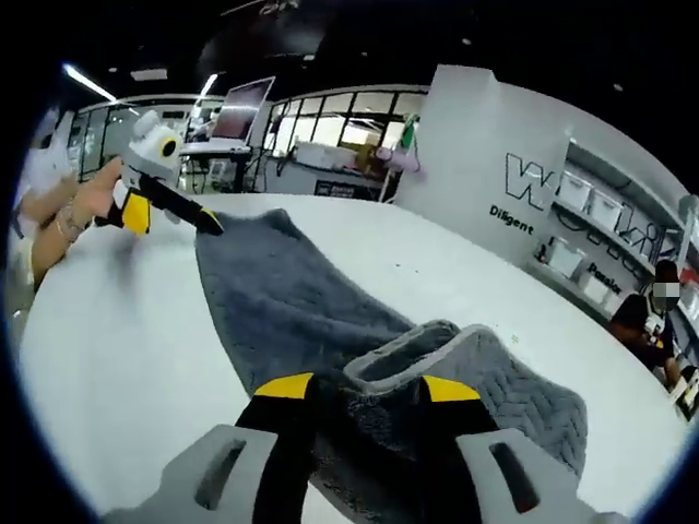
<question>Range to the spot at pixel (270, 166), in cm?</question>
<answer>Close to 253.3 cm.</answer>
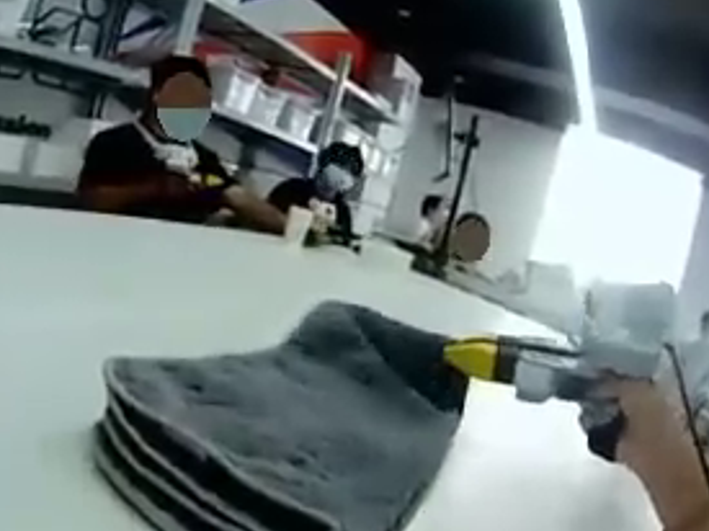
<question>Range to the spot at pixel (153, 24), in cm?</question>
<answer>Close to 299.2 cm.</answer>
